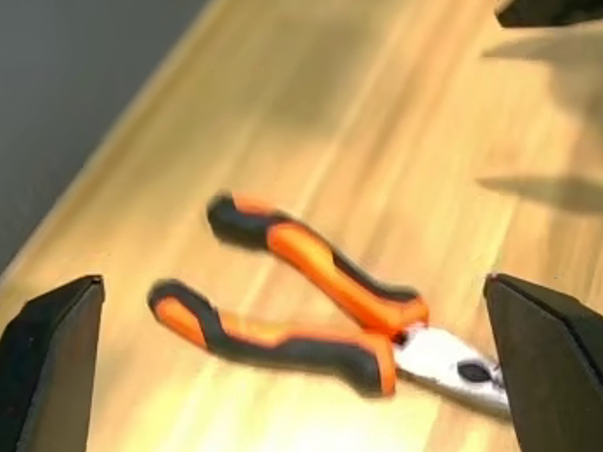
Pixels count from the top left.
camera-to-spot at (285, 262) distance (mm) ... 289
estimated depth of the spot at (383, 316) (mm) ... 261
camera-to-spot at (330, 433) distance (mm) ... 241
measured depth of the spot at (544, 387) (mm) ... 107
depth at the spot at (144, 439) (mm) ... 247
the spot at (560, 371) depth (from camera) (mm) ... 102
the spot at (368, 177) depth (mm) ... 310
